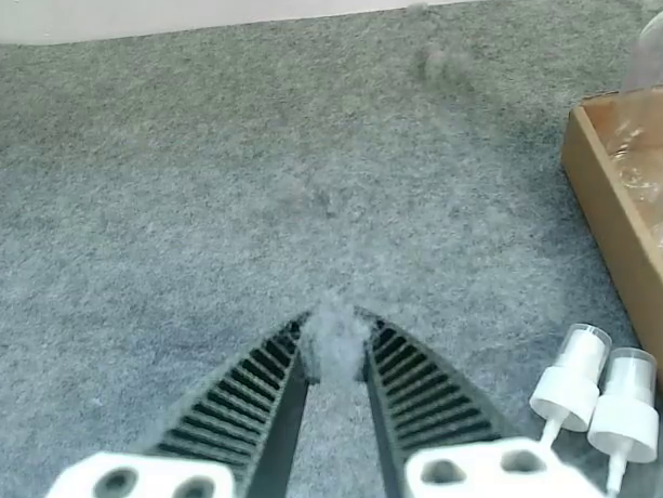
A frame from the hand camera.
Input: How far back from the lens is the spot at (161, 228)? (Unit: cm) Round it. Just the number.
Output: 30
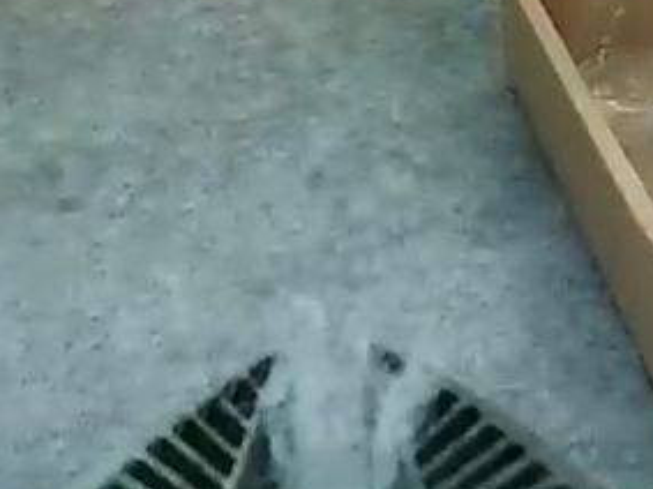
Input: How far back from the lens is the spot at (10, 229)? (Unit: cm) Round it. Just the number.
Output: 30
